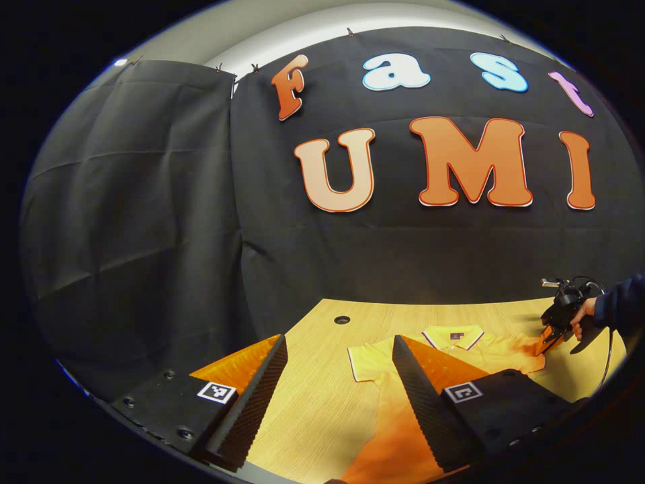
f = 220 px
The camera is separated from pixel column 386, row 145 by 61.9cm.
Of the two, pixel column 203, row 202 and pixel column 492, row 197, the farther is pixel column 203, row 202.
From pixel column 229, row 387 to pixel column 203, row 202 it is 94.0cm.
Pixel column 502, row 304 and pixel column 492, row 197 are 42.4cm apart.
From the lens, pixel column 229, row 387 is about 7.3cm away.
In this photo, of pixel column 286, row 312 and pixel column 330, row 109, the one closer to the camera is pixel column 330, row 109.
